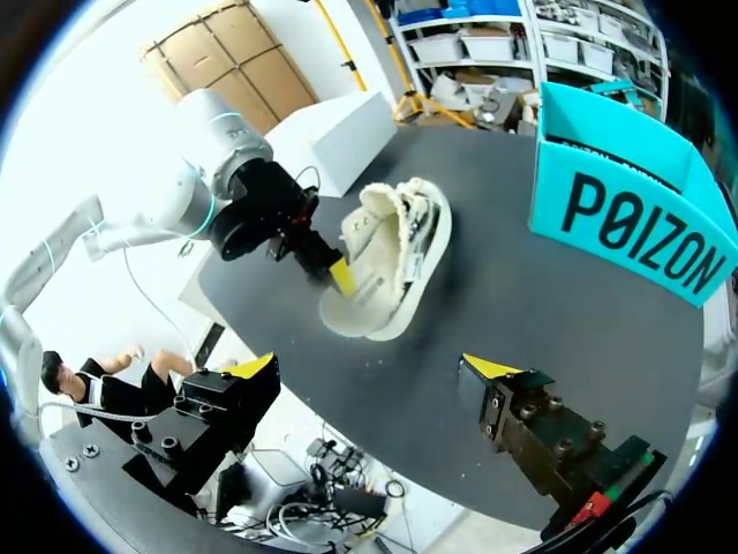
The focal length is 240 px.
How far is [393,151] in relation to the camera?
55.0 cm

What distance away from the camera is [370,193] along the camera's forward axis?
10.84 inches

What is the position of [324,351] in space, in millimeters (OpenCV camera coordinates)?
(-67, 110, 334)

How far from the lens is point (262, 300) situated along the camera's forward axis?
17.32 inches

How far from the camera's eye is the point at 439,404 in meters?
0.24

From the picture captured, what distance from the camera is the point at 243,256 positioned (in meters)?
0.55

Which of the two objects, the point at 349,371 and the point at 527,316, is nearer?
the point at 527,316

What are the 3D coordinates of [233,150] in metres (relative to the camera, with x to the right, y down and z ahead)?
(-0.153, -0.138, 0.215)

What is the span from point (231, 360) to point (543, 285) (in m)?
1.69

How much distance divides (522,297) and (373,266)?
0.20 meters

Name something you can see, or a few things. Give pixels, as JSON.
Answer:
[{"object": "sneaker", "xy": [398, 247]}]

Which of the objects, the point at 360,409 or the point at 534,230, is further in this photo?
the point at 534,230

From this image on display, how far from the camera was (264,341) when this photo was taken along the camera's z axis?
38.7 cm

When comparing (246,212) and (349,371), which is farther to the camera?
(349,371)

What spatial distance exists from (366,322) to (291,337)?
0.17 meters

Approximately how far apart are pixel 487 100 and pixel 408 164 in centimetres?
155.3

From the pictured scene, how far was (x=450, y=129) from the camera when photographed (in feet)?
1.73

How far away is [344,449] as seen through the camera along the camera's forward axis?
2.467 ft
